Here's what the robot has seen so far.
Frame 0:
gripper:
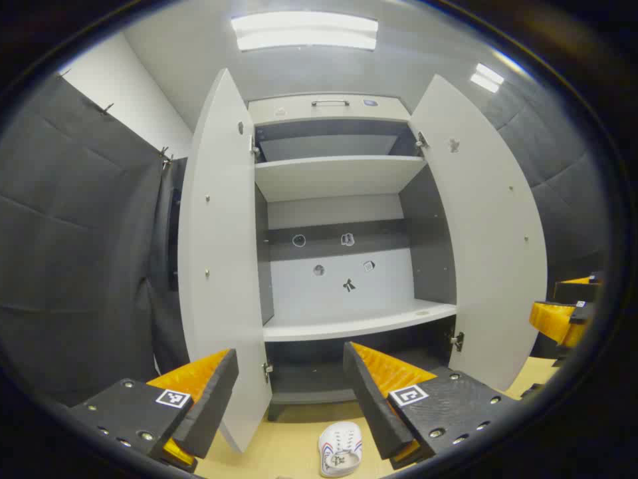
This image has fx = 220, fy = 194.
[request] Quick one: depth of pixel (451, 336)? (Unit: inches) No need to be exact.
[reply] 17
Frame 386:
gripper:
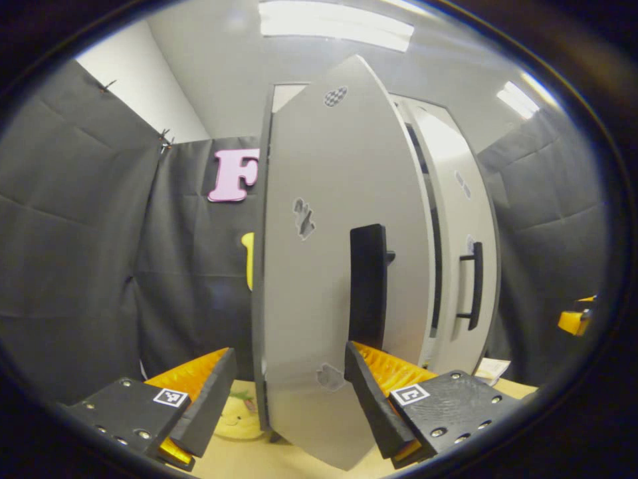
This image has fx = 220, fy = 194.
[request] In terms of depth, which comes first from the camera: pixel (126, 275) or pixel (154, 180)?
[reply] pixel (126, 275)
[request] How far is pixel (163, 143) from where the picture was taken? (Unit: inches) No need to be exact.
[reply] 37
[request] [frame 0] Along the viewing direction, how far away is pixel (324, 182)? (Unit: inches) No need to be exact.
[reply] 26
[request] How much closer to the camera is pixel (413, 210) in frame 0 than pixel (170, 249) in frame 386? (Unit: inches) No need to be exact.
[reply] 6
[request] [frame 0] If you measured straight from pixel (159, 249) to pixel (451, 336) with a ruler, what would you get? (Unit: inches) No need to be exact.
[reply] 46
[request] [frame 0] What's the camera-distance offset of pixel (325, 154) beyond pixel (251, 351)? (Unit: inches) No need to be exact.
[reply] 17
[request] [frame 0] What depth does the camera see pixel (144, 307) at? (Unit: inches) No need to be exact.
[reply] 26
